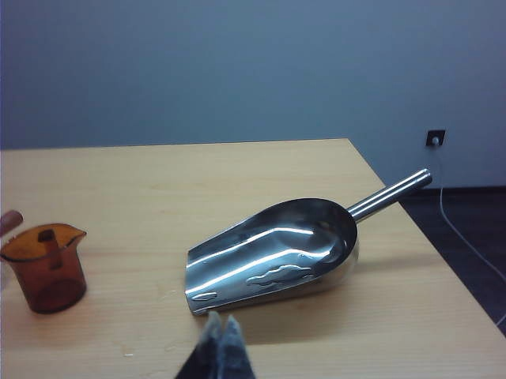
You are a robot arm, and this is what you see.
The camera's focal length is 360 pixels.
(1) How much approach distance remains between the fingertips and the steel scoop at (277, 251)? Reply in plain English.
Solution: 209 millimetres more.
(2) How far must the arm move sideways so the gripper is aligned with the steel scoop? Reply in plain English.
Solution: Maybe 24 millimetres to the right.
